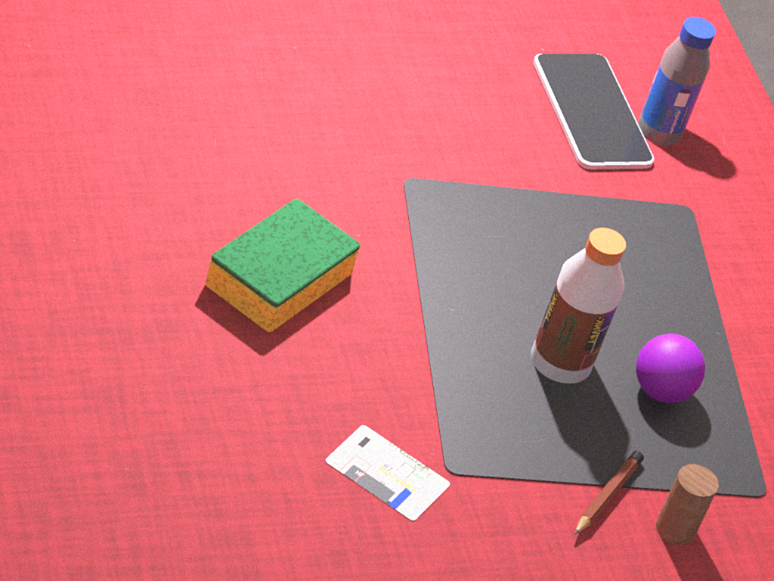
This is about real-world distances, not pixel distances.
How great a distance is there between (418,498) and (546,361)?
188 millimetres

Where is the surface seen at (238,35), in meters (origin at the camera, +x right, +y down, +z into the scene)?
(-0.136, -0.234, 2.274)

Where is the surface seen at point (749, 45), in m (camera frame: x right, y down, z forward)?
(0.534, -0.362, 3.654)

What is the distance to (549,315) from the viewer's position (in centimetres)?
201.4

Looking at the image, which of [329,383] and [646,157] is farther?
[646,157]

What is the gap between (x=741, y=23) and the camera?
12.098 ft

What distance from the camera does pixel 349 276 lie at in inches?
81.85

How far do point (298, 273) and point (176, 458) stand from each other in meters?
0.207

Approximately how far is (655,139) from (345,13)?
315 millimetres

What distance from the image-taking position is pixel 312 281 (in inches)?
79.41

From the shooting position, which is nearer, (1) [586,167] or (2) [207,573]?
(2) [207,573]

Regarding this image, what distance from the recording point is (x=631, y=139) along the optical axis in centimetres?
227.9

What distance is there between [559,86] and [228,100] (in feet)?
1.053

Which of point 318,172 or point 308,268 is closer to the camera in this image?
point 308,268

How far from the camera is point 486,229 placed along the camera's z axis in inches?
84.89

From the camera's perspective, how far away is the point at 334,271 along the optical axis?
204.4 cm

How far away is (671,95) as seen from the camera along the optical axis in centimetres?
225.6
